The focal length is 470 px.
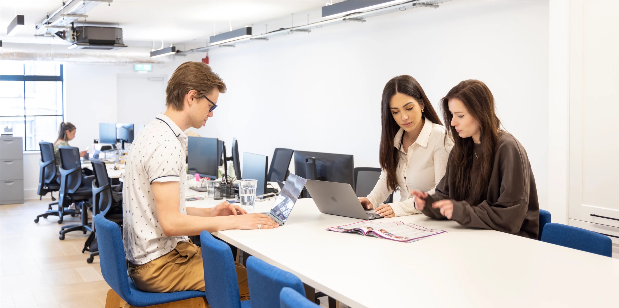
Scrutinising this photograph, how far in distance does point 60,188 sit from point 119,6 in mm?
2609

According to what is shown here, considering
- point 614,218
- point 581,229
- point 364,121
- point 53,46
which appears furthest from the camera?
point 53,46

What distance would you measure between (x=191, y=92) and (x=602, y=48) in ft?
7.98

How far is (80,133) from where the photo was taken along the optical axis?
9594 millimetres

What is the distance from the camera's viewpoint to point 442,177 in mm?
2398

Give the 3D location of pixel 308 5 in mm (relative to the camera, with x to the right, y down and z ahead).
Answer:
(-11, -2032, 6484)

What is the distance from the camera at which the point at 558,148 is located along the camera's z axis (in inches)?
123

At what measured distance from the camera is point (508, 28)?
4449 mm

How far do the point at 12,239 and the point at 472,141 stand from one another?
18.9ft

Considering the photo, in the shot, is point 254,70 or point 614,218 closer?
point 614,218

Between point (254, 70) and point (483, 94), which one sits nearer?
point (483, 94)

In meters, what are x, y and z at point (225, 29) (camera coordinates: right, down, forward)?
(-1.51, -2.24, 8.56)

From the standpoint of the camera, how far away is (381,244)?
1852 millimetres

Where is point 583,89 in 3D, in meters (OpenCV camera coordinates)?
(1.71, -0.41, 2.96)

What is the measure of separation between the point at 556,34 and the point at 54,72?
373 inches

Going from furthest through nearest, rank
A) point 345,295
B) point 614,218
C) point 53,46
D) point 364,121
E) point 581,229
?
point 53,46 → point 364,121 → point 614,218 → point 581,229 → point 345,295

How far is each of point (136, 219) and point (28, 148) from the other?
29.3 ft

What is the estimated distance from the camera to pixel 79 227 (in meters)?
5.83

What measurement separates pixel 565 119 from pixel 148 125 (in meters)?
2.55

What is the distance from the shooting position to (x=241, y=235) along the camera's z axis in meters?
2.01

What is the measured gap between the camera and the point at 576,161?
3014 mm

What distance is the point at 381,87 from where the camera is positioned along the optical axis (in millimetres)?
5867

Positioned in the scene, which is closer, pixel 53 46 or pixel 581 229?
pixel 581 229
